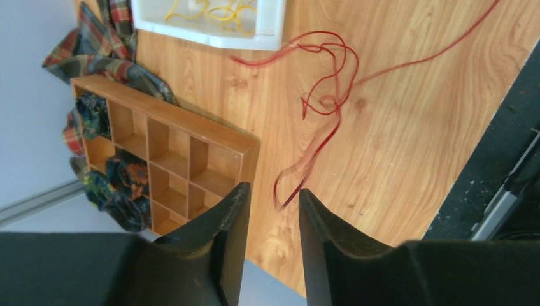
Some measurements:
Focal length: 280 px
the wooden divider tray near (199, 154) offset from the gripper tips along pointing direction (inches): 7.5
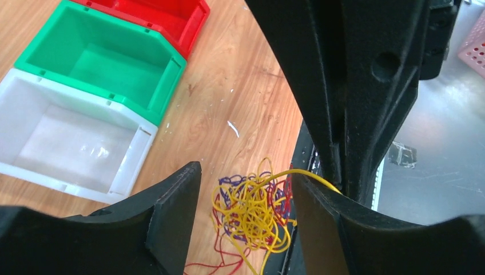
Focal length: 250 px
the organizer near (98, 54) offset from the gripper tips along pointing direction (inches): 11.3
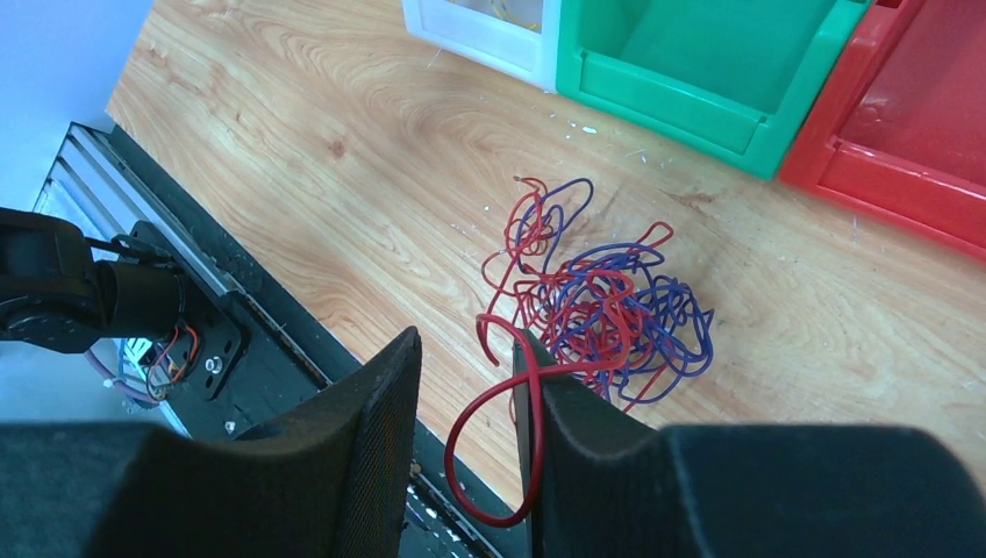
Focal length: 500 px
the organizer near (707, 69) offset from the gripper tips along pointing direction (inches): 7.0
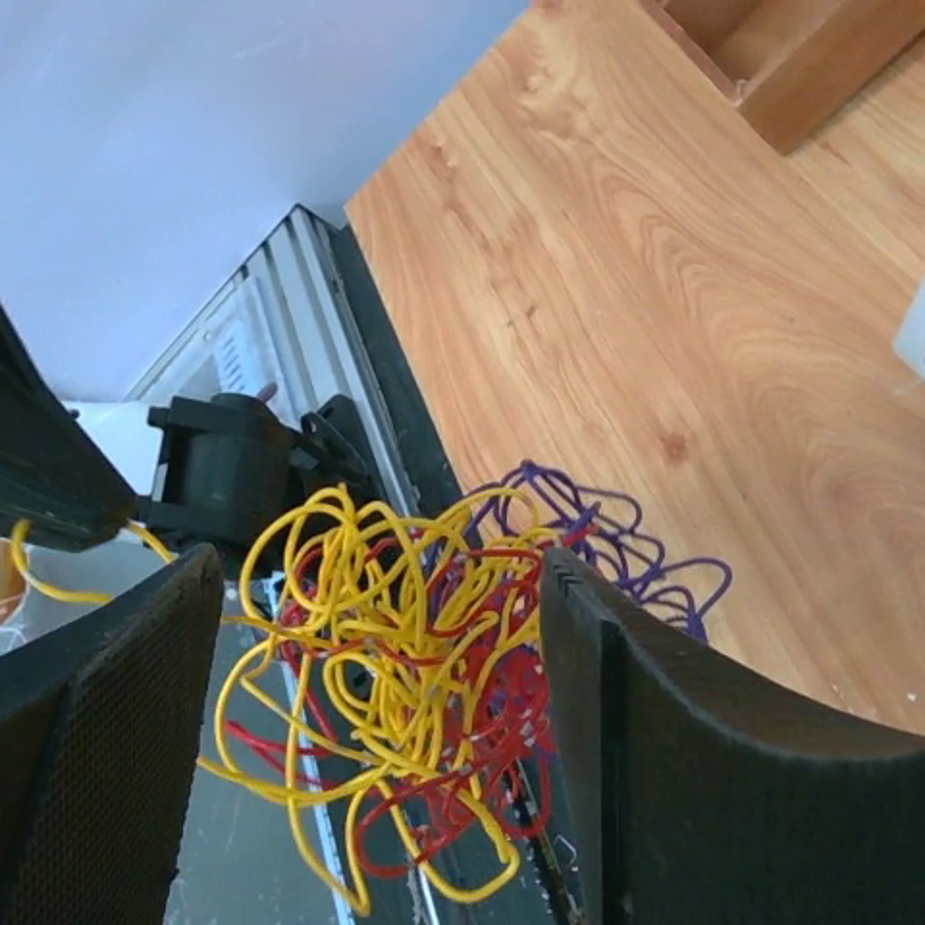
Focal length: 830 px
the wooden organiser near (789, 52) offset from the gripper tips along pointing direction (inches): 11.0
